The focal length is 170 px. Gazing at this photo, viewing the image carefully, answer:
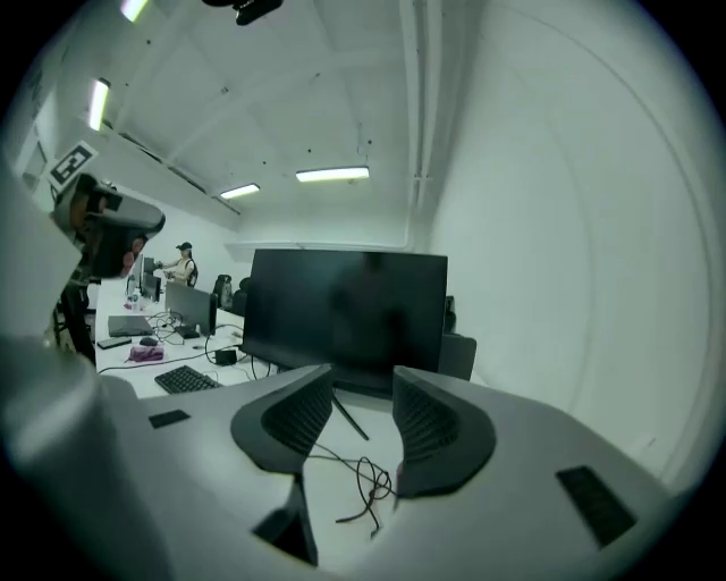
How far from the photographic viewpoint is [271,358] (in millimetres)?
487

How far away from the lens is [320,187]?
344.9 cm

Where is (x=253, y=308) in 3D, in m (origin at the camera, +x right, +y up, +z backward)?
(-0.370, -0.071, -0.519)

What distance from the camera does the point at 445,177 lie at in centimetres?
207.6

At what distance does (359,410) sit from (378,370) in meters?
0.19

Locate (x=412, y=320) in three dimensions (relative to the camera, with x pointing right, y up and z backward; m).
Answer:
(0.121, -0.083, -0.410)

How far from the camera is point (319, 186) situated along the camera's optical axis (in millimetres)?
3422

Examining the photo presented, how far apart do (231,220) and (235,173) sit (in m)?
1.97

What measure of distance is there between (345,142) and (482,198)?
7.910ft

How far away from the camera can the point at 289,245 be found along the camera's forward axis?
12.169 ft

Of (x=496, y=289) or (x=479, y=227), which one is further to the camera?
(x=479, y=227)

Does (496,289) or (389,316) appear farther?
(496,289)

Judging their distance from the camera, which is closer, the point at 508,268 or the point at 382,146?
the point at 508,268

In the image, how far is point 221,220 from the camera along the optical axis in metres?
4.07

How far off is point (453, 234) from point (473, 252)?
0.67 m

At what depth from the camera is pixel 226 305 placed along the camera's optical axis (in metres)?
3.46

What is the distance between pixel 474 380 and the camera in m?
0.67

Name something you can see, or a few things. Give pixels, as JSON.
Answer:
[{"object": "cable", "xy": [365, 487]}]
